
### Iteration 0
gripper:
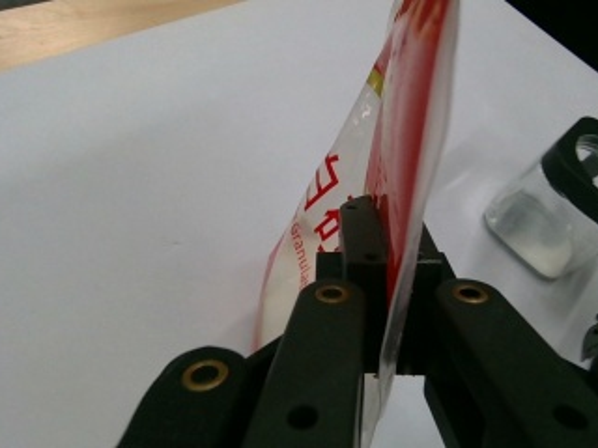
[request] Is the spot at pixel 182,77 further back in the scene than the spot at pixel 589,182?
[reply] Yep.
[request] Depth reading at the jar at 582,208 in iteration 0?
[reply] 0.228 m.

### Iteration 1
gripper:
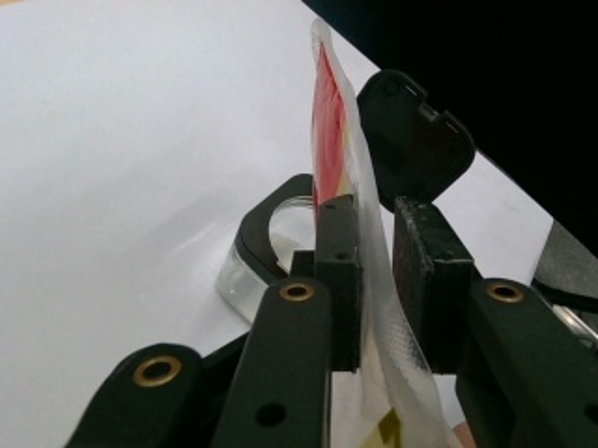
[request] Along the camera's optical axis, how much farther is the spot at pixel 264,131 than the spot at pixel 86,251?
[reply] 0.099 m.
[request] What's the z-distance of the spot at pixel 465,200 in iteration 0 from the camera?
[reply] 0.306 m.
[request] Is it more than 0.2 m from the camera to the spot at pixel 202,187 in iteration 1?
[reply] Yep.
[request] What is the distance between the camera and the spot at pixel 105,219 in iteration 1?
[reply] 0.288 m.
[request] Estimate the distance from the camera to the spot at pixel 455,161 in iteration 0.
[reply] 0.326 m.
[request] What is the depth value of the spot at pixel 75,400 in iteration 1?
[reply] 0.234 m.
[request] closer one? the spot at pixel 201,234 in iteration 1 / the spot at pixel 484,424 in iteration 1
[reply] The spot at pixel 484,424 in iteration 1.
